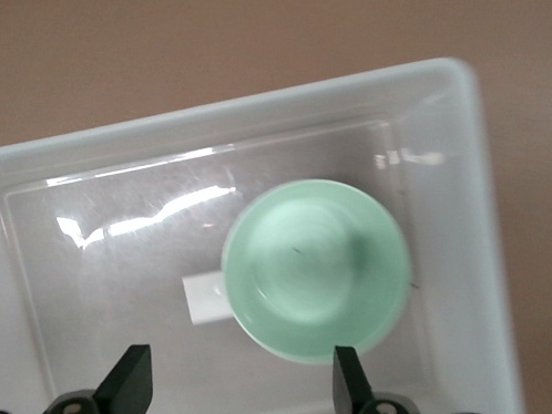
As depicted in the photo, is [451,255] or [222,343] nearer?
[451,255]

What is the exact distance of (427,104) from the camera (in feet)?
0.855

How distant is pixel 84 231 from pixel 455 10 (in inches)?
12.56

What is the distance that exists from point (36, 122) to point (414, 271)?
304mm

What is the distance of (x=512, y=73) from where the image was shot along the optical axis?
321 mm

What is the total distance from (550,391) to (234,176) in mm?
301

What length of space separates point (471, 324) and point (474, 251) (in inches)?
2.07

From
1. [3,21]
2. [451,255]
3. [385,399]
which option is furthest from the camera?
[3,21]

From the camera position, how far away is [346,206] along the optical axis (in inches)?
12.61

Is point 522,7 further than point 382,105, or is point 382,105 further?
point 522,7

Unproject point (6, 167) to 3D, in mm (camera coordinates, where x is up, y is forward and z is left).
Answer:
(23, 249, 159)

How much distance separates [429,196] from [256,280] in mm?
138

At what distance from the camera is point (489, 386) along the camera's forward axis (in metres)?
0.250

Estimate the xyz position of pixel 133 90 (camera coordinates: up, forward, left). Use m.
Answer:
(0.086, 0.315, 0.105)

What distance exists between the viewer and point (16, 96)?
31.3 centimetres

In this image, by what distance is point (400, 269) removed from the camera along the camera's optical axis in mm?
292

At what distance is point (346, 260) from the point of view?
32.5 cm

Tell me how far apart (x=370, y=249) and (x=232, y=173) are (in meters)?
0.116

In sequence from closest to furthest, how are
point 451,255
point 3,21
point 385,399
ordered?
point 385,399
point 451,255
point 3,21

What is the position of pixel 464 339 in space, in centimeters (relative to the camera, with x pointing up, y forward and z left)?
(-8.4, 27.1, -12.0)

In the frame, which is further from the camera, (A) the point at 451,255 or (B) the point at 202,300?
(B) the point at 202,300

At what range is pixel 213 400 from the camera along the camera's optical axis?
331 mm

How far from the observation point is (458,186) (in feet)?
0.797
